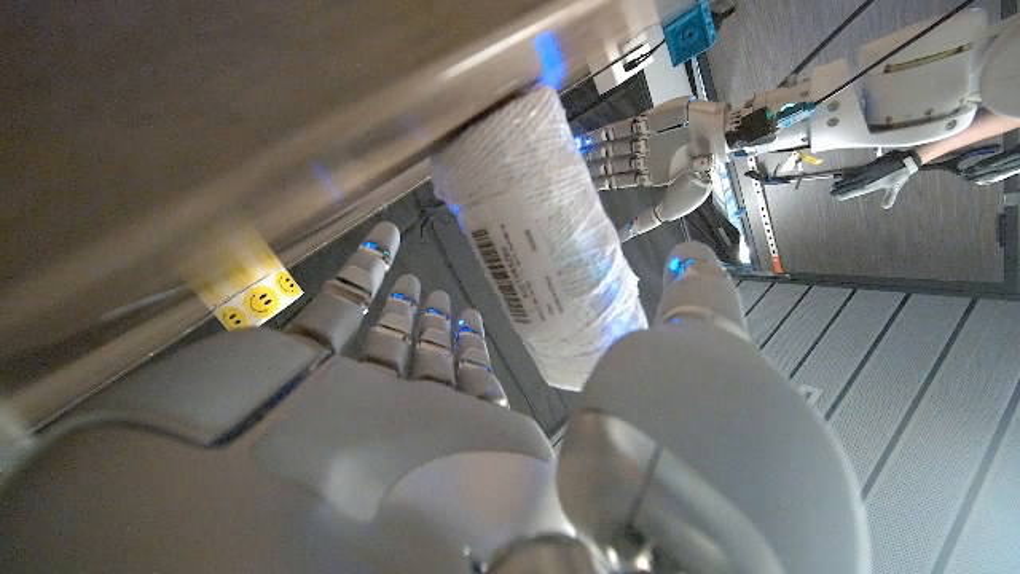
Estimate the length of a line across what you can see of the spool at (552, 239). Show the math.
Real size ≈ 4.6 cm
Opposite edges: (488, 277), (604, 210)
Size in pixels = √((604 − 488)² + (277 − 210)²) = 134 px
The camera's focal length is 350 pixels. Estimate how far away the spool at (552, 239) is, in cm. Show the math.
Depth = focal length × real size / size in pixels = 350 × 4.6 / 134 = 12.0 cm
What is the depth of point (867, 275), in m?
1.838
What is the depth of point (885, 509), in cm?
117.7
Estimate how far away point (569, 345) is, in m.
0.128
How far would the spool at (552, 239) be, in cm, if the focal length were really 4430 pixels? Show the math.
Depth = focal length × real size / size in pixels = 4430 × 4.6 / 134 = 152.1 cm
